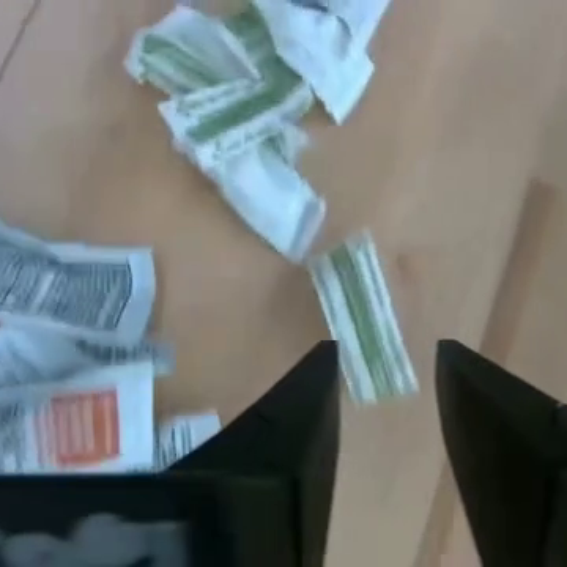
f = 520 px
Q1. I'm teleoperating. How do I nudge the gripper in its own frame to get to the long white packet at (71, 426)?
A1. 8.2 centimeters to the left, 2.5 centimeters down, 1.4 centimeters forward

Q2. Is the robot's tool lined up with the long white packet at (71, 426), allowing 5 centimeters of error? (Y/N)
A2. N

